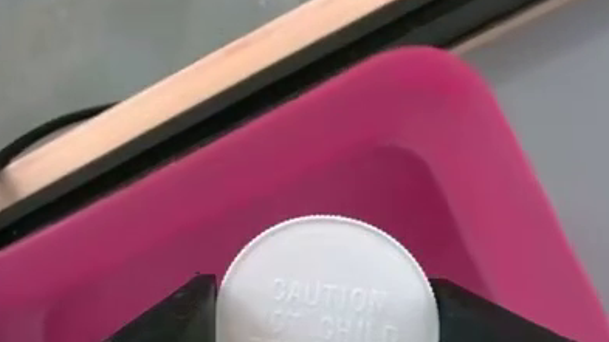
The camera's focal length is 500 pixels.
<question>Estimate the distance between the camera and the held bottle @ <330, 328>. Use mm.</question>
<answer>94 millimetres</answer>
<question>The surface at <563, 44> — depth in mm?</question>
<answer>183 millimetres</answer>
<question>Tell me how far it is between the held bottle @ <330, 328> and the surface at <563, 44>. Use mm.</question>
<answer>144 millimetres</answer>
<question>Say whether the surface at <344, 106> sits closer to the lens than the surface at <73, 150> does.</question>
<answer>Yes</answer>
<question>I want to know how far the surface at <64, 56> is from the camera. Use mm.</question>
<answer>920 millimetres</answer>
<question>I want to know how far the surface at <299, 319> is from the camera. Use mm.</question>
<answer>95 millimetres</answer>
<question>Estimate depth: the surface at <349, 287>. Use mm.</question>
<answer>96 millimetres</answer>
